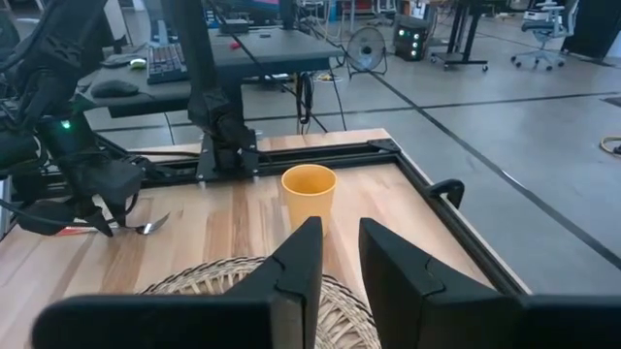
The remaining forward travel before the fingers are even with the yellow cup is 14.4 inches.
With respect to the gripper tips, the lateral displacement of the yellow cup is 0.5 inches left.
